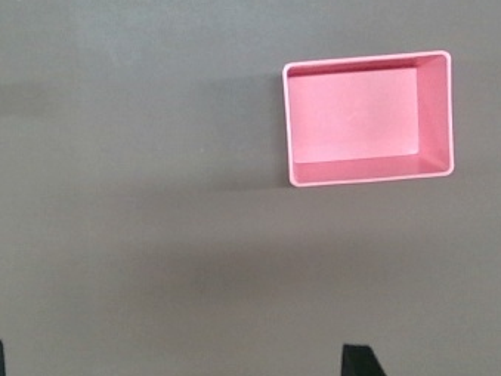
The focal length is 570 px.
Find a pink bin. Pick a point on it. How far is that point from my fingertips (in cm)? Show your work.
Where the fingertips would meet: pixel (178, 358), depth ≈ 16.4 cm
Pink bin: pixel (368, 119), depth ≈ 56.4 cm
Ahead = object depth - fingertip depth = 56.4 - 16.4 = 40.0 cm
Right of the fingertips ≈ 16.1 cm
Down from the fingertips ≈ -9.0 cm
Total distance = sqrt(ahead^2 + right^2 + down^2) = sqrt(40.0^2 + 16.1^2 + (-9.0)^2) = 44.0 cm
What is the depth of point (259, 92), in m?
0.566
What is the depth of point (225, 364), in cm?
60.3
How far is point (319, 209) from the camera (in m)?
0.579
